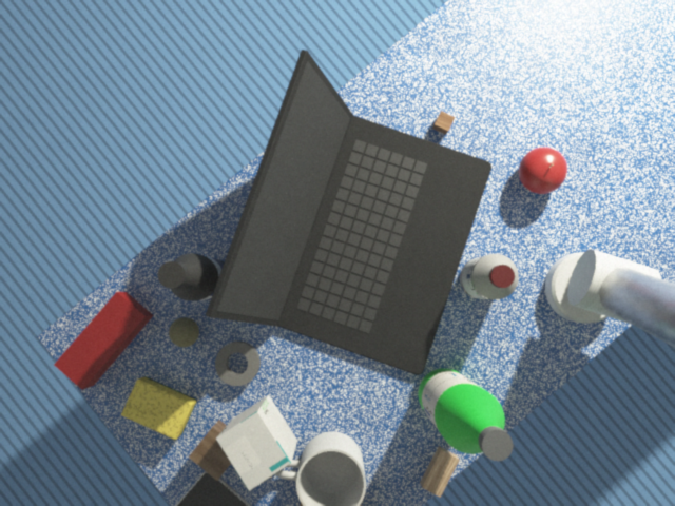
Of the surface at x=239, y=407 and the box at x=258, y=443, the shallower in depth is the box at x=258, y=443.
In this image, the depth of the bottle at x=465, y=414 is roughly 67.5 centimetres.
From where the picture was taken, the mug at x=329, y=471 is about 88.8 centimetres away.
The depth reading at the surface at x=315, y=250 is 90.1 centimetres.
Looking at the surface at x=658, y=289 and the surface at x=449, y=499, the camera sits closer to the surface at x=658, y=289.
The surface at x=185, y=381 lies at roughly 90.1 centimetres from the camera.
